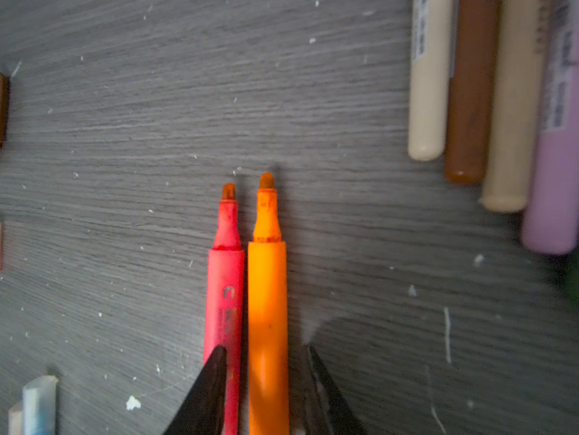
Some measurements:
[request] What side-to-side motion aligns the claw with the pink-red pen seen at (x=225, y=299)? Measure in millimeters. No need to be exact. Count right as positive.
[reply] -18
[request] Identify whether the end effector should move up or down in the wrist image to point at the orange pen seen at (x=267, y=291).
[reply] up
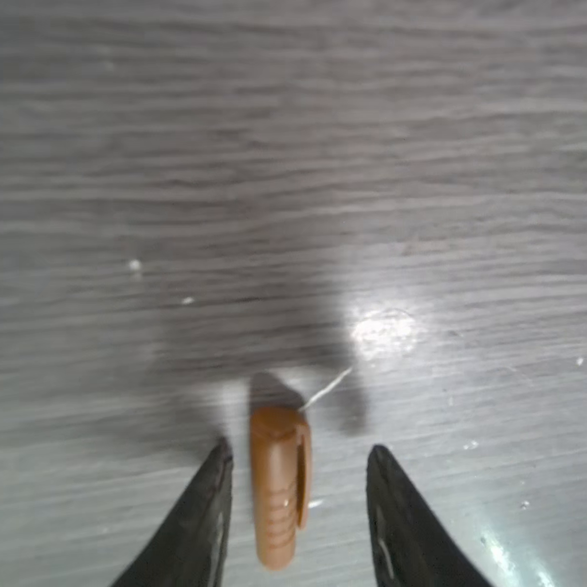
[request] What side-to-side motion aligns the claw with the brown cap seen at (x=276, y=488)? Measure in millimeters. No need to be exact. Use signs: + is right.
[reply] -5
